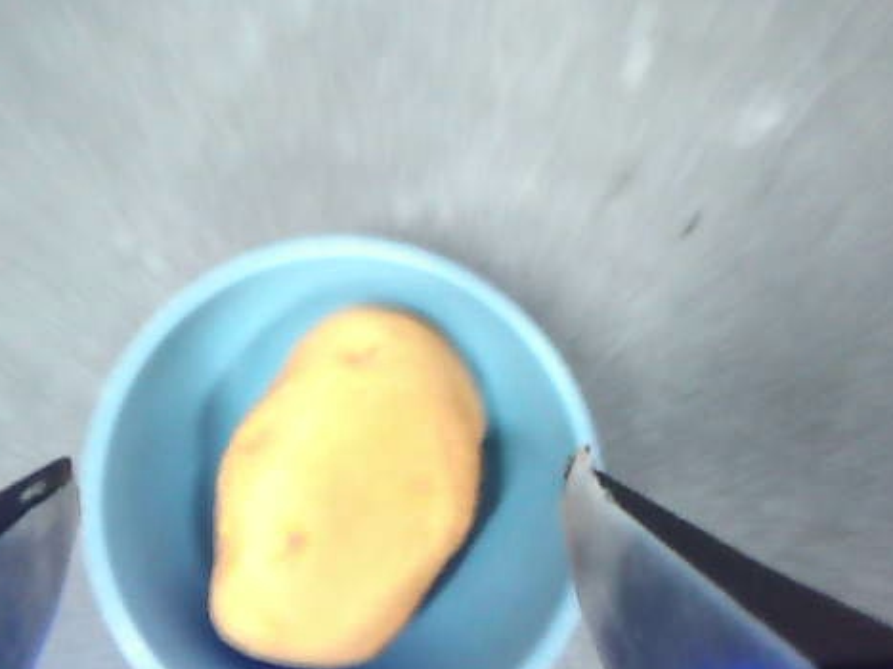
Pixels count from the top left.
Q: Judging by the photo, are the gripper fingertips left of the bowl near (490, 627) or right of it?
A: Left.
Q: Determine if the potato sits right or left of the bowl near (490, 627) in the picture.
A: Left.
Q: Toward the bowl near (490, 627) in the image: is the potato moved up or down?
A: Down.
